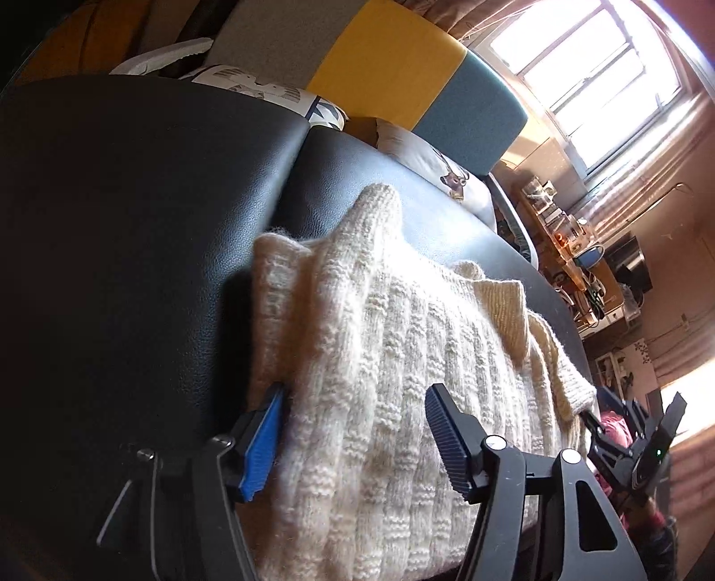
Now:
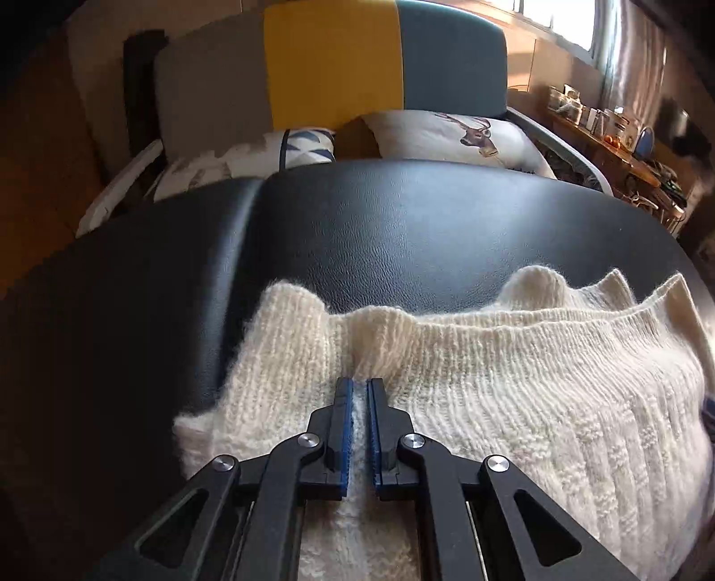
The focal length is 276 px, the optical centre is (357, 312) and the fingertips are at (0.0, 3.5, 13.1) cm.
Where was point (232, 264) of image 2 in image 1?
[280, 172]
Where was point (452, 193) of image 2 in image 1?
[430, 208]
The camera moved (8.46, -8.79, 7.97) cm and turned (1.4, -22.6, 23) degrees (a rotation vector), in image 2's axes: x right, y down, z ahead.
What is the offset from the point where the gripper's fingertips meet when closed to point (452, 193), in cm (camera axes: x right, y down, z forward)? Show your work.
Match in image 1: (430, 208)
Lens distortion: too large to triangulate
Estimated depth ≈ 25.2 cm
Right of the camera ≈ 9.7 cm
Down from the camera ≈ -12.2 cm
Offset = (right, down, depth) - fingertips = (9.7, -12.2, 25.2) - (0.0, 3.5, 13.1) = (9.7, -15.7, 12.1) cm
If I closed now, would that point be between the fingertips? no
